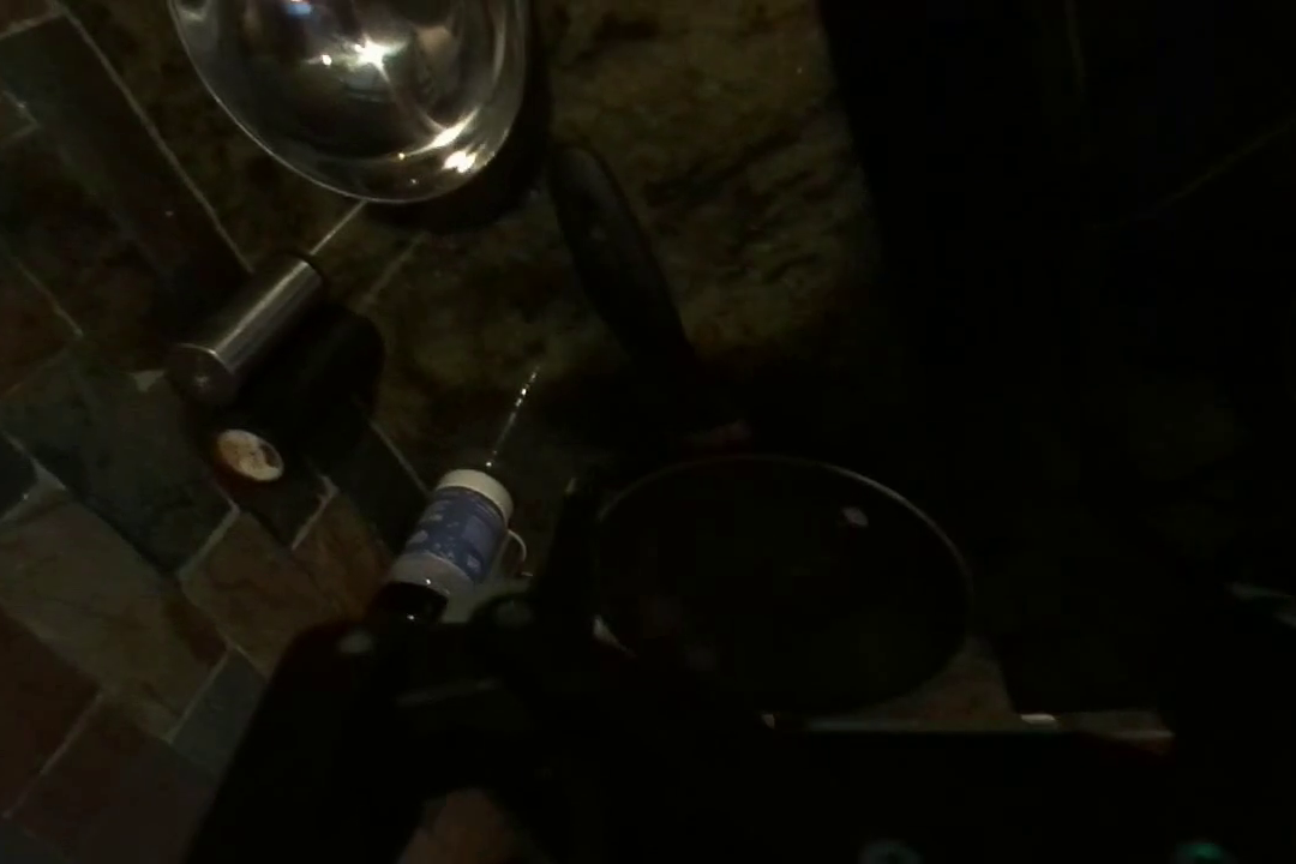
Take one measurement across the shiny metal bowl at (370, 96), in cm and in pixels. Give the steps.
Physical span ≈ 11.1 cm
Opposite edges: (219, 102), (520, 102)
Apparent span = 520 − 219 = 301 px
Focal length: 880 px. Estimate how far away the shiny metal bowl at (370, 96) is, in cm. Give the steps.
Distance = focal length × physical span / apparent span = 880 × 11.1 / 301 = 32.5 cm
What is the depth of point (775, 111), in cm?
33.7
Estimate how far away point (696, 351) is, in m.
0.42
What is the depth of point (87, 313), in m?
0.34
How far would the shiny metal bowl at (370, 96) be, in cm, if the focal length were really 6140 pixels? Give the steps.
Distance = focal length × physical span / apparent span = 6140 × 11.1 / 301 = 226.4 cm
